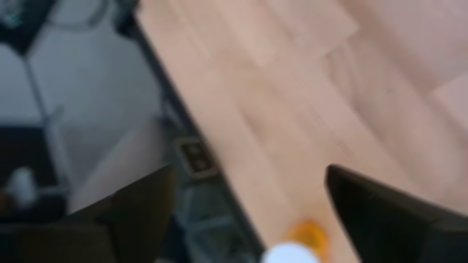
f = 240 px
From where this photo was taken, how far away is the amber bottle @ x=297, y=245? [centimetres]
Close to 16.9 cm.
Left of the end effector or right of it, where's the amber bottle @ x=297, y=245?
Right, I think.
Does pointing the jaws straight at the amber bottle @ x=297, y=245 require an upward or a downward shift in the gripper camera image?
Camera frame says down.
